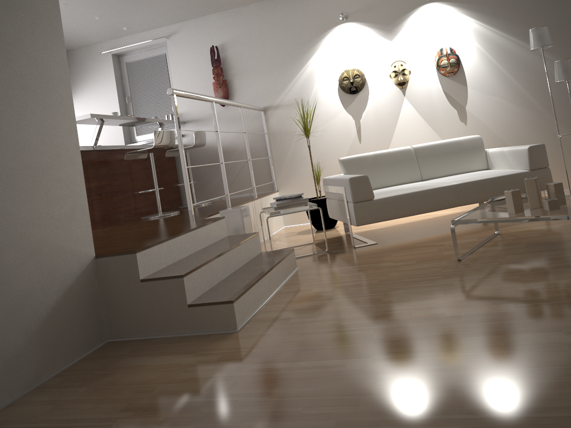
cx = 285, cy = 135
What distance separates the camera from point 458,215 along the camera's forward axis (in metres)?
4.73

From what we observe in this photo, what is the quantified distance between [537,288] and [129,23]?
5.35m

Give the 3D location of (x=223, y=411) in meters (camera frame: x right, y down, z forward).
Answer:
(-0.21, 0.91, 1.62)

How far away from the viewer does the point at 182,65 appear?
635 cm

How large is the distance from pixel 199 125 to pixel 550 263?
4.51 metres

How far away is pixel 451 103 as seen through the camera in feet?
17.9

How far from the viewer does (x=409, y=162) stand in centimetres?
461

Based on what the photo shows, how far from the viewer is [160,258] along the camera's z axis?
2767 millimetres

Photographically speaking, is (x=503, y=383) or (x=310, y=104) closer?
(x=503, y=383)

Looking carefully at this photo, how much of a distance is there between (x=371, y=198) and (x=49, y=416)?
2.65m

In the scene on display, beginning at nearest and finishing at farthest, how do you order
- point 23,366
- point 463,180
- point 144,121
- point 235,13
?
1. point 23,366
2. point 463,180
3. point 144,121
4. point 235,13

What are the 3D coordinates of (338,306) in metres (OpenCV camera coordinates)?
(0.27, 0.88, 2.53)

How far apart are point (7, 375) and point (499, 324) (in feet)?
6.56

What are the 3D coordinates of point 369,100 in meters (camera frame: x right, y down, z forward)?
(0.98, -0.42, 5.71)

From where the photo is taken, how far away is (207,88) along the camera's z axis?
6255 millimetres

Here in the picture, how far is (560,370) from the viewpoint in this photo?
4.99ft

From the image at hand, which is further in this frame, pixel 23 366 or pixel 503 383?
pixel 23 366

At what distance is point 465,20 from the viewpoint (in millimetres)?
5430

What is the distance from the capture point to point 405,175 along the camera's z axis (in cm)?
457

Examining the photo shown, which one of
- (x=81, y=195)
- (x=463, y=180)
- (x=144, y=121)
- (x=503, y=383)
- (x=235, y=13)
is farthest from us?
(x=235, y=13)

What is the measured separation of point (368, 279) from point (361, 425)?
1.57 metres

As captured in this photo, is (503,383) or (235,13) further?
(235,13)

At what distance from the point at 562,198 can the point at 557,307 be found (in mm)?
1108
